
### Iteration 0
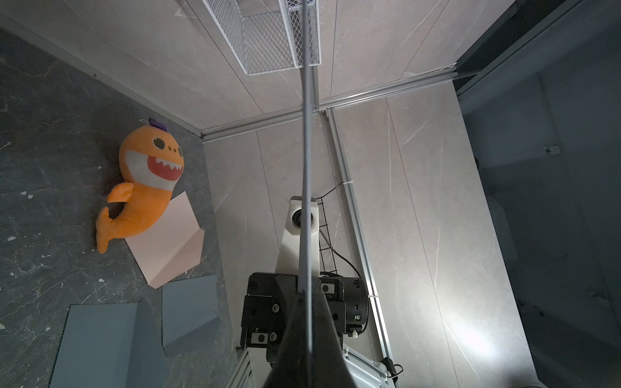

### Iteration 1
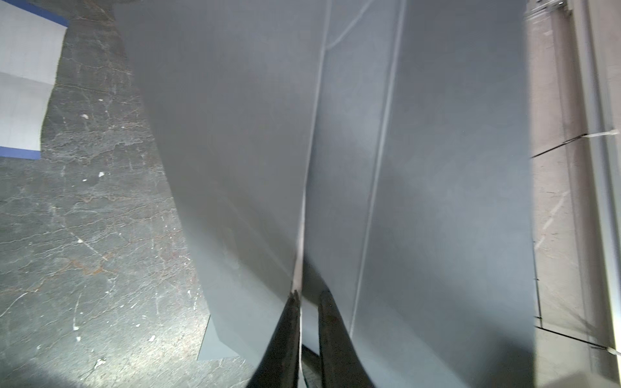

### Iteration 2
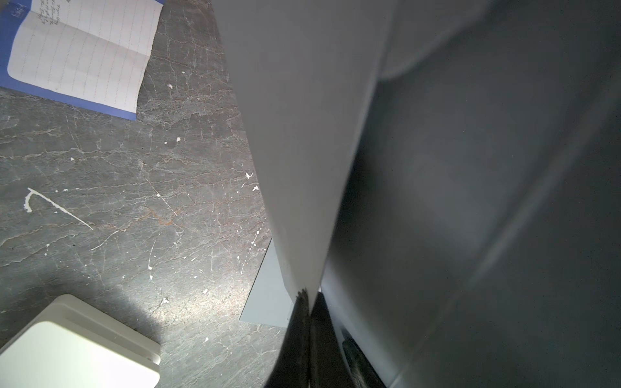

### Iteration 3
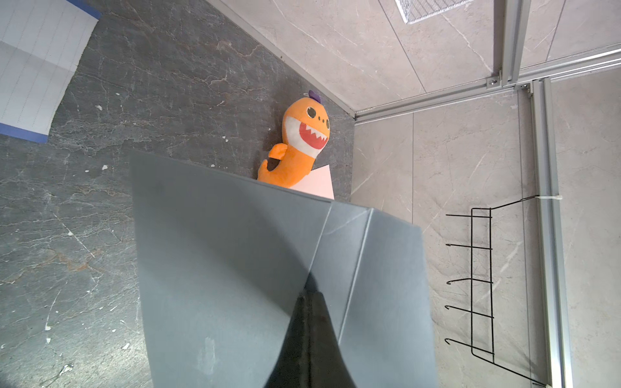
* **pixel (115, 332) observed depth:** 0.277 metres.
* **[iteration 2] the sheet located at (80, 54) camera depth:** 0.255 metres.
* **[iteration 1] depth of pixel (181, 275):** 0.330 metres.
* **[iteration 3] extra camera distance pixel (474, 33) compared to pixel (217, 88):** 0.062 metres.
